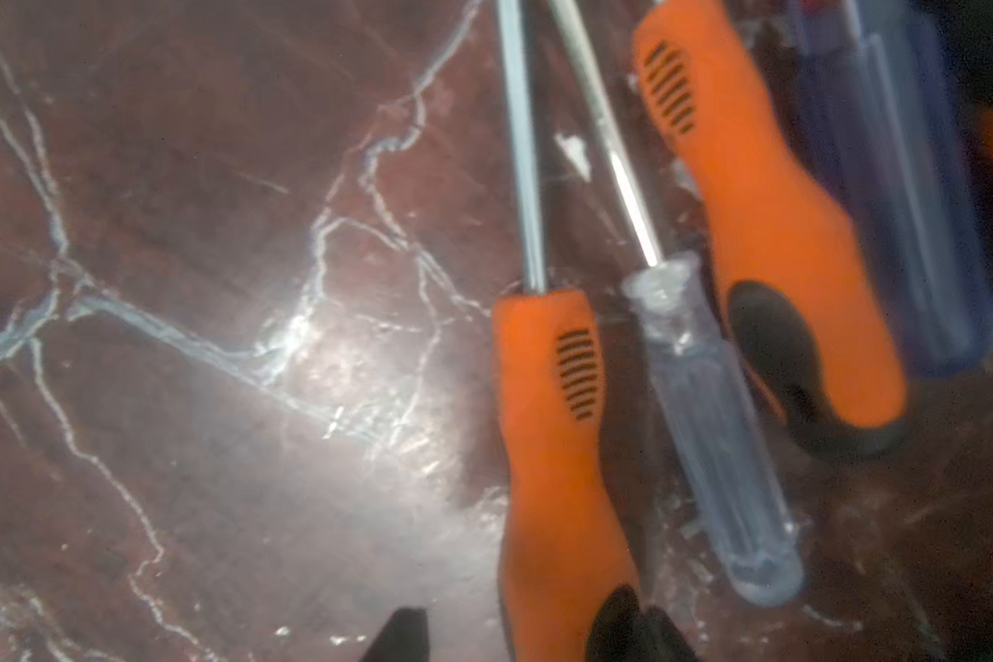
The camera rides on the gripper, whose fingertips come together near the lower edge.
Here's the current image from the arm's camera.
Give the horizontal offset in the image from the fingertips to the orange handle at [797, 301]. Reply in plain English.
Answer: Probably 1.8 inches right.
Tell me the along-axis distance from the gripper's tips to the orange handle at [797, 301]. Reply in plain English.
Answer: 0.5 inches from the fingertips.
If I want the jaws centered on the orange handle at [797, 301] vertically in the wrist view, how far up or down do I go? Reply in plain English.
Answer: The orange handle at [797, 301] is 2.3 inches up.
